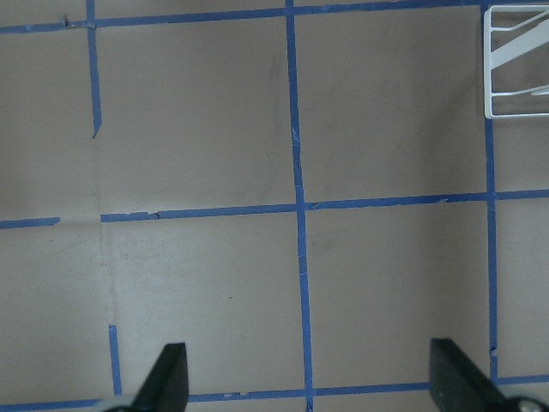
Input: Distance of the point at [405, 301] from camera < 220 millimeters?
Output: No
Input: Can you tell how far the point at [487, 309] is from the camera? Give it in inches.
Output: The point at [487, 309] appears at a camera distance of 19.9 inches.
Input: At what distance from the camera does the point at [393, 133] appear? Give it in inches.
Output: The distance between the lens and the point at [393, 133] is 19.4 inches.
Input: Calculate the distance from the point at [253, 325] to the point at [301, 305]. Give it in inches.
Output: A straight line from the point at [253, 325] to the point at [301, 305] would be 2.6 inches long.
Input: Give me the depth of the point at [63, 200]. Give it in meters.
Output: In this image, the depth of the point at [63, 200] is roughly 0.499 meters.
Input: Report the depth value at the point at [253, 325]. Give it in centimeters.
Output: The camera is separated from the point at [253, 325] by 50.8 centimeters.
